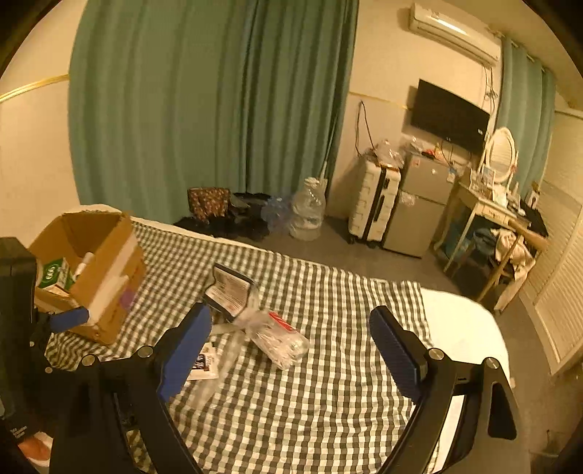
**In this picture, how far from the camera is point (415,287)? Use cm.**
Approximately 44.6 centimeters.

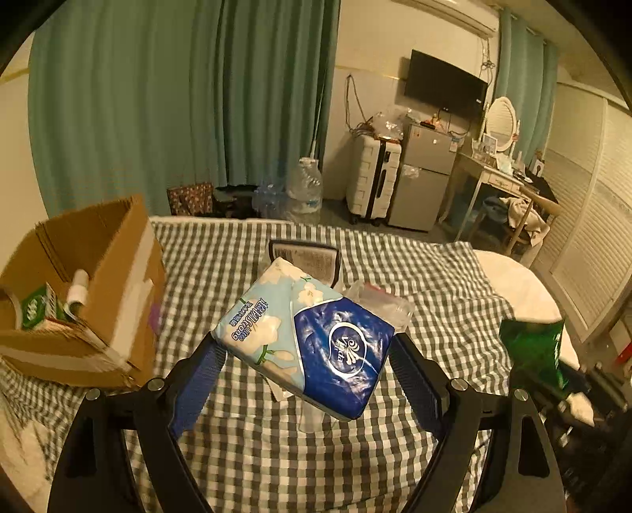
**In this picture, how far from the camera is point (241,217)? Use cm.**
Approximately 150.3 centimeters.

